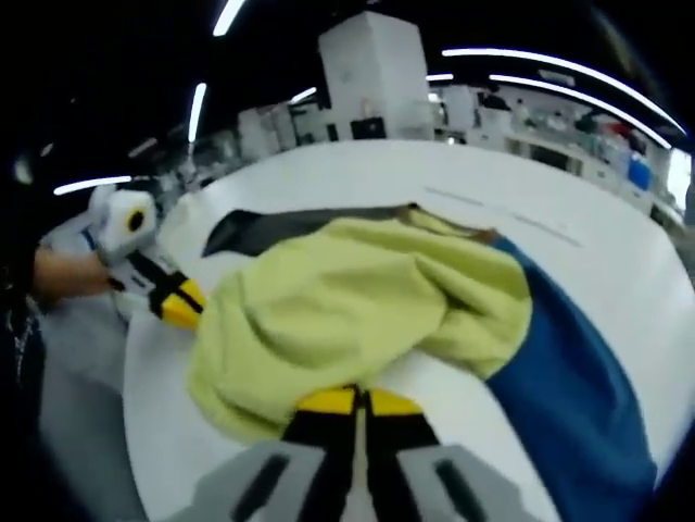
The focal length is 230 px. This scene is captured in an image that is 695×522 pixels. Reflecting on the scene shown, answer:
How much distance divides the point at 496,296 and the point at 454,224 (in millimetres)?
137

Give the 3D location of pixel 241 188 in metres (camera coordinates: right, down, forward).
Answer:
(-0.446, -0.365, 0.754)

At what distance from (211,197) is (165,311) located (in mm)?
941

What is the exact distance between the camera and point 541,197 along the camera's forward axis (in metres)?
0.32

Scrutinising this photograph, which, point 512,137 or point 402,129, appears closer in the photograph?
point 512,137

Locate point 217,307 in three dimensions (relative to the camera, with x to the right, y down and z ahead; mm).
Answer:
(-120, 21, 171)

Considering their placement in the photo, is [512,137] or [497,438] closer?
[497,438]

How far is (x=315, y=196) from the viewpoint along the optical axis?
17.84 inches

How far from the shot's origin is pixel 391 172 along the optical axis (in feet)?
1.68

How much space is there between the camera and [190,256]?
0.37 metres

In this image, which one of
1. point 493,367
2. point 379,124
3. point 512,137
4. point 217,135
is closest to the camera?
point 493,367

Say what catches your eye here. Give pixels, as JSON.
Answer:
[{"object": "blue sleeve", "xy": [565, 381]}]

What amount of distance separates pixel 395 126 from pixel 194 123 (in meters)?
4.82

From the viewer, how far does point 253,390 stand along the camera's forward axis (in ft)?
0.36

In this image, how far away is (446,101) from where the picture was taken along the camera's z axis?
160.5 cm

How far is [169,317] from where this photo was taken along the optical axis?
164 mm

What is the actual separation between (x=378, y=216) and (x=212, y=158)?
5897 millimetres

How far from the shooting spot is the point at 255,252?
299 mm
